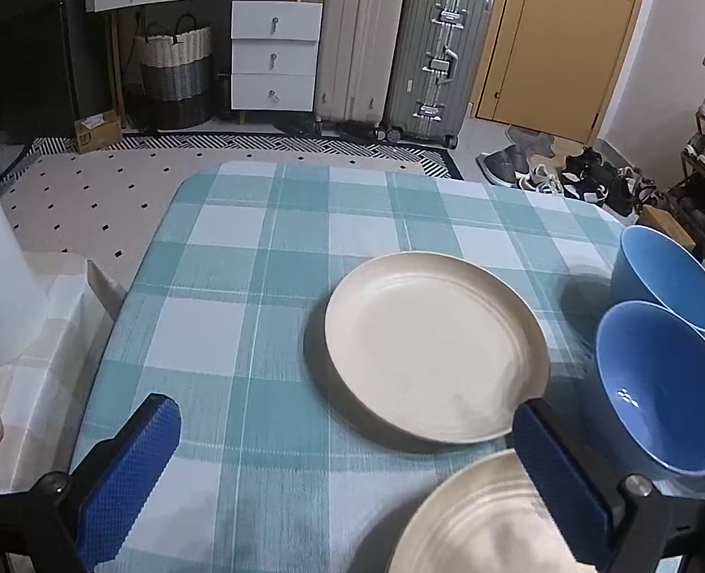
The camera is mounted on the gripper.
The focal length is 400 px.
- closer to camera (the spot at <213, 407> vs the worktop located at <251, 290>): The spot at <213, 407>
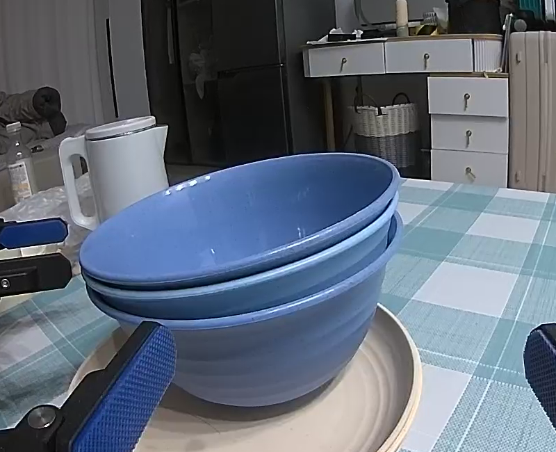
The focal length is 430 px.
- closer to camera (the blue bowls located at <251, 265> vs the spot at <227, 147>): The blue bowls located at <251, 265>
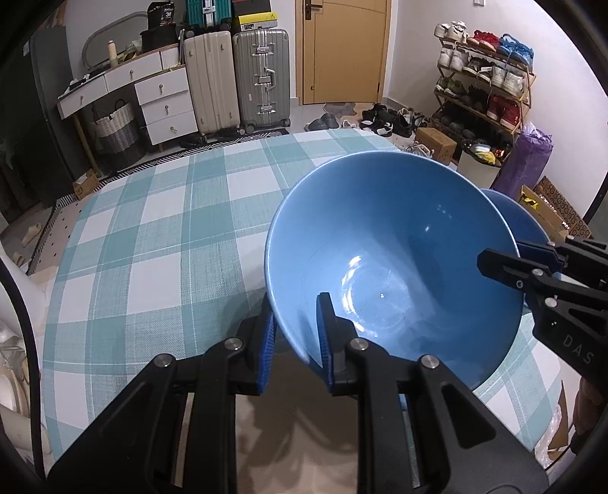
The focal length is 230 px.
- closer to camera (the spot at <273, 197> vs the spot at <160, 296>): The spot at <160, 296>
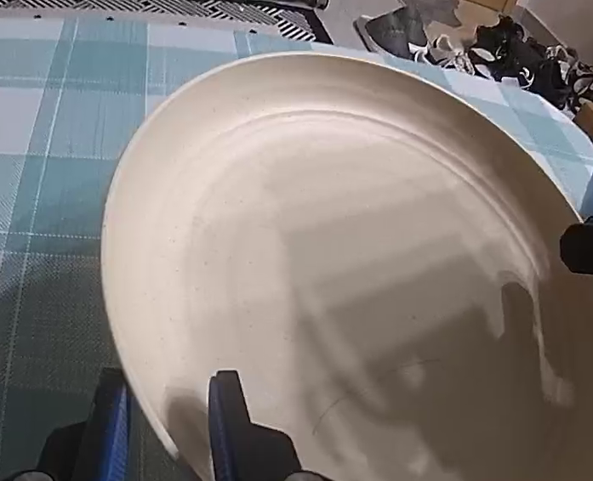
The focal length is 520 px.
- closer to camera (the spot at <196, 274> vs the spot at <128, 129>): The spot at <196, 274>
